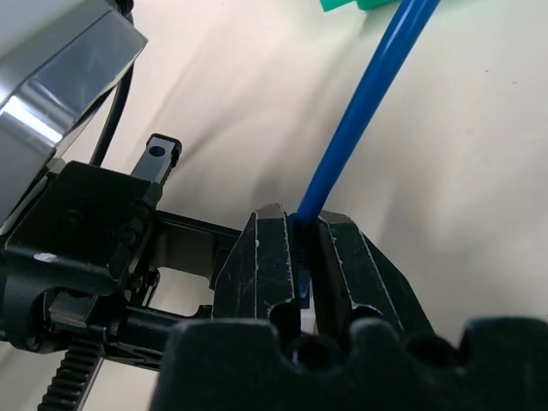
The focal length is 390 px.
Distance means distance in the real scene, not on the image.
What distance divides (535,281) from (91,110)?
12.1 cm

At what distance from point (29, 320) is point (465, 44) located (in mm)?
171

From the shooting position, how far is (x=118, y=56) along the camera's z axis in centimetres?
8.2

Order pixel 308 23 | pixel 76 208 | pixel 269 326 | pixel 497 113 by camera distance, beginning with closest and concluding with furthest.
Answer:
pixel 269 326 < pixel 76 208 < pixel 497 113 < pixel 308 23

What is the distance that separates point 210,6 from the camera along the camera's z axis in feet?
0.853

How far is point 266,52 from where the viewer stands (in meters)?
0.208

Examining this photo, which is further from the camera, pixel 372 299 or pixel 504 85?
pixel 504 85

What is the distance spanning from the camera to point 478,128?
13.1 centimetres

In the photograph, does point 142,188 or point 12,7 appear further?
point 142,188

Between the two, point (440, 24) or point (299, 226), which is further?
point (440, 24)

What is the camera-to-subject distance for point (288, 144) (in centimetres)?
17.1

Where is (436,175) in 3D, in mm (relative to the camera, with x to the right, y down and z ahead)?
(55, -10, 130)

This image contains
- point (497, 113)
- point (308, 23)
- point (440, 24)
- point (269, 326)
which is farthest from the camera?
point (308, 23)

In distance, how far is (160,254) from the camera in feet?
0.432

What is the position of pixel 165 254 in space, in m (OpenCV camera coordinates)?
(-0.038, 0.017, 0.133)

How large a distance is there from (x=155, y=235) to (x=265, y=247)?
0.181 ft

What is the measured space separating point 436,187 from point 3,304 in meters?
0.131

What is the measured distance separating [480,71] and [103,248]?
0.454 feet

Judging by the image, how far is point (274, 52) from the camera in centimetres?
20.4

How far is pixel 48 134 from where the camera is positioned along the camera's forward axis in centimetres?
7.5

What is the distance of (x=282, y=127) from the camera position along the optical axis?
178 mm

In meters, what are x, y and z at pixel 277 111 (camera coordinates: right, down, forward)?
(0.002, -0.045, 0.184)

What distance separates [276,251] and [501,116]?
97 mm
